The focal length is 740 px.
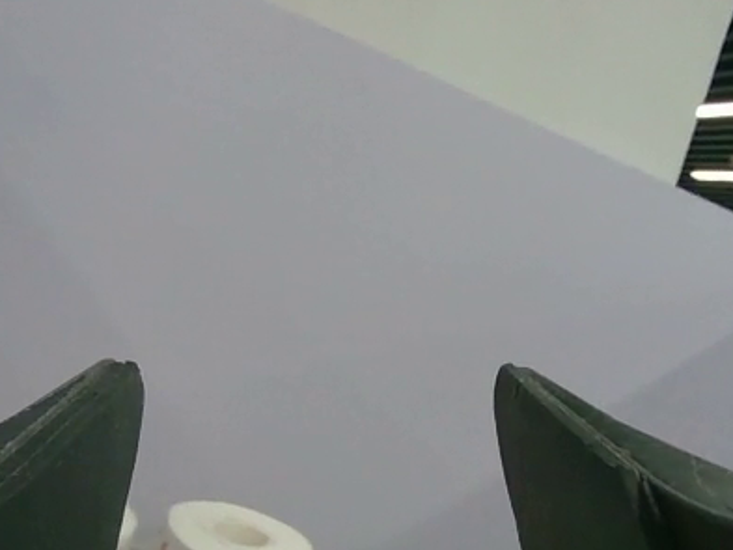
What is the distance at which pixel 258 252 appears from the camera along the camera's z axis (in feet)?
2.181

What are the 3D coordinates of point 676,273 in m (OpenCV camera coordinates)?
(0.363, -0.002, 0.875)

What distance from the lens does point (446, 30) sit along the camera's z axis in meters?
0.879

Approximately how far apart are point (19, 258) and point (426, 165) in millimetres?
379

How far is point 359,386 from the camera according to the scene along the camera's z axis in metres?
0.725

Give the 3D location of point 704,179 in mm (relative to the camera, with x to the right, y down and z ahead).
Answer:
(1465, -412, 3243)

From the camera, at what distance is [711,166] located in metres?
3.126

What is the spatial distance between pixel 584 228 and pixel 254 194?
373 millimetres

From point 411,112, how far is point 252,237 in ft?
0.639

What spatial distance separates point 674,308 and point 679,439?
0.168m

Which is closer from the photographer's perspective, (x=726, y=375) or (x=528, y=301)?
(x=528, y=301)

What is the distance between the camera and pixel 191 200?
0.633 meters

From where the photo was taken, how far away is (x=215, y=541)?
1.495 feet

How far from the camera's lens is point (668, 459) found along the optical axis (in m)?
0.094

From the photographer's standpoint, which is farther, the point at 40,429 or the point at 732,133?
the point at 732,133

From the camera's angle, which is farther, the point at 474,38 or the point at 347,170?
the point at 474,38

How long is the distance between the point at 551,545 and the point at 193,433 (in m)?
0.590

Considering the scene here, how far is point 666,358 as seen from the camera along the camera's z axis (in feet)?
2.908

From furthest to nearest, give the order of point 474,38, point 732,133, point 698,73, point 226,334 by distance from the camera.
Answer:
1. point 732,133
2. point 698,73
3. point 474,38
4. point 226,334

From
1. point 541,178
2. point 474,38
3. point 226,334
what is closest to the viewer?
point 226,334

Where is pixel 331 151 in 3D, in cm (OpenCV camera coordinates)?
(-3.3, -11.3, 67.9)

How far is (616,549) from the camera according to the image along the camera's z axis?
8.8cm

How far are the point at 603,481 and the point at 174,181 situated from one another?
577 millimetres
